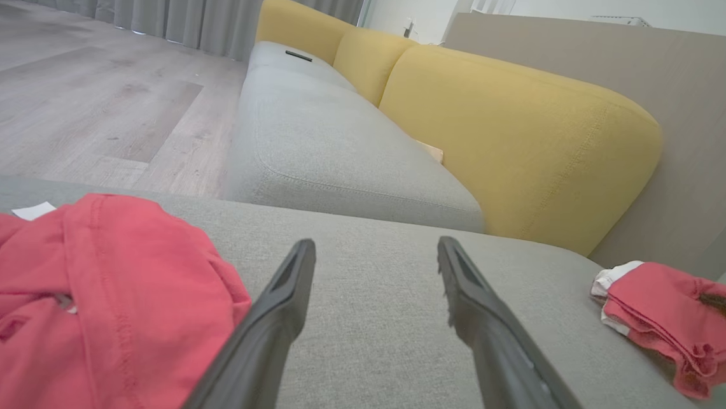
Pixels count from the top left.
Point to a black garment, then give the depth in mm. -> There isn't a black garment in this view.
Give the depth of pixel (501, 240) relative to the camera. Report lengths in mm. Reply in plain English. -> Pixel (501, 240) appears at a camera distance of 508 millimeters.
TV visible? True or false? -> False.
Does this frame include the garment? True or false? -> True.
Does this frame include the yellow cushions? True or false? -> True.
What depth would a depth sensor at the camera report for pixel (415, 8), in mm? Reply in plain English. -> Pixel (415, 8) is at a depth of 2115 millimeters.
